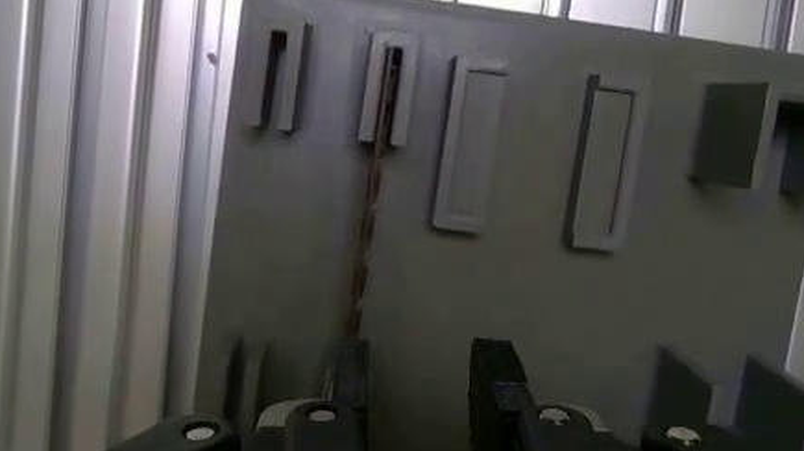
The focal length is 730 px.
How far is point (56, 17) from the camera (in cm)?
25.0
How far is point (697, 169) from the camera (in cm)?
24.6
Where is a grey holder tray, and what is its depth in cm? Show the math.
Location: (597, 196)
Edge pixels: (215, 244), (790, 326)
Size in the image = sqrt((790 - 215)^2 + (326 - 244)^2) = 581 px
Actual size ≈ 20.4 cm
Distance = focal length * actual size / size in the image = 730 * 20.4 / 581 = 25.6 cm
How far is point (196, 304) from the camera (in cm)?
25.9
